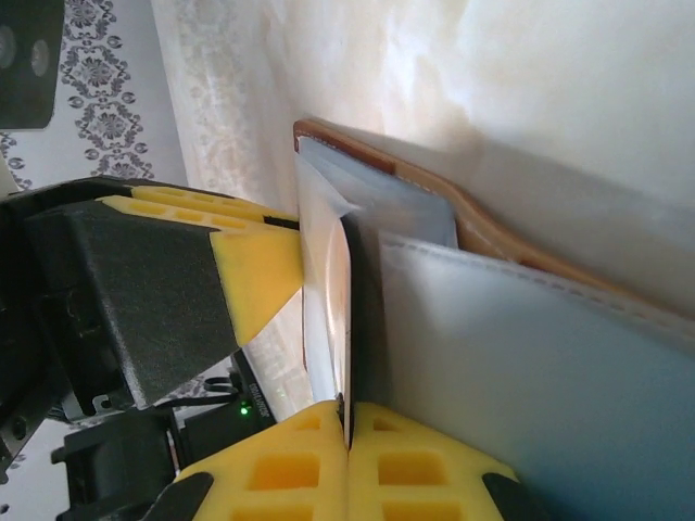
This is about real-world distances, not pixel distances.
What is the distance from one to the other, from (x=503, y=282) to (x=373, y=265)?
0.038m

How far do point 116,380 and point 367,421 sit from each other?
88 millimetres

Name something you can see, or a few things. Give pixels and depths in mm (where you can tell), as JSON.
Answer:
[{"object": "orange-tan card", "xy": [350, 326]}, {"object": "greyish-blue pockets", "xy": [543, 358], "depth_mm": 64}]

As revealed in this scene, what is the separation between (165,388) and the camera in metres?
0.123

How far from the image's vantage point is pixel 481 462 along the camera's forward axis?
66mm

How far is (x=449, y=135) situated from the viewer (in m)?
0.077

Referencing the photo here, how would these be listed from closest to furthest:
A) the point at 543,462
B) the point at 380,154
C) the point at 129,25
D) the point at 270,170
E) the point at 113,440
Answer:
the point at 543,462 → the point at 380,154 → the point at 270,170 → the point at 113,440 → the point at 129,25

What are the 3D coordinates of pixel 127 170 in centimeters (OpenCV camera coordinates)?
(-27.7, -11.9, 53.4)

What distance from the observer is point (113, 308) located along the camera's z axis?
11.4 cm

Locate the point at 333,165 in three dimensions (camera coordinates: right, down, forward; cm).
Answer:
(-0.4, -2.6, 11.3)

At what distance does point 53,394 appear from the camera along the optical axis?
0.406 feet

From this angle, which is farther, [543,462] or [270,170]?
[270,170]

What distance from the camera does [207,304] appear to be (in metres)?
0.120

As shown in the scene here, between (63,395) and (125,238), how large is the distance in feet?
0.177

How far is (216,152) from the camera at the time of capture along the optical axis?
29.0cm

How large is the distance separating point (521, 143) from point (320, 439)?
0.190 feet

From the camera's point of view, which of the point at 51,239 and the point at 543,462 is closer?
the point at 543,462

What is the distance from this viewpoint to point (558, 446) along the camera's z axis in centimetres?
6.3
